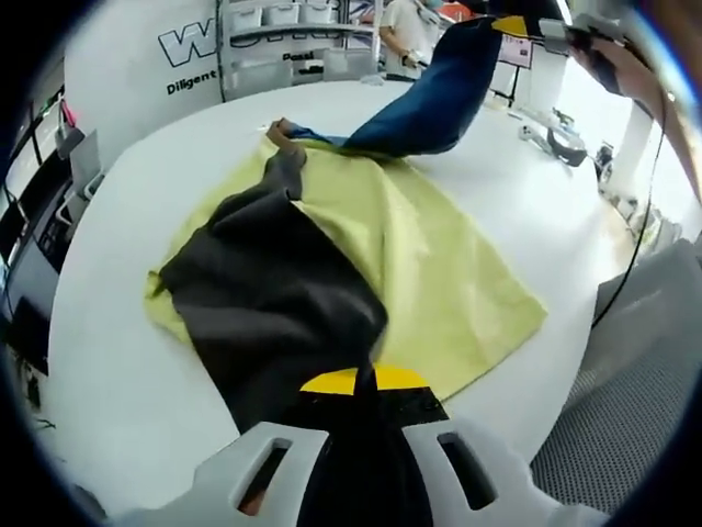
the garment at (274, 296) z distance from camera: 13 cm
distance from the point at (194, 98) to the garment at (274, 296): 262 cm
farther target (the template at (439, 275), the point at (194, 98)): the point at (194, 98)
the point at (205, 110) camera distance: 61 cm
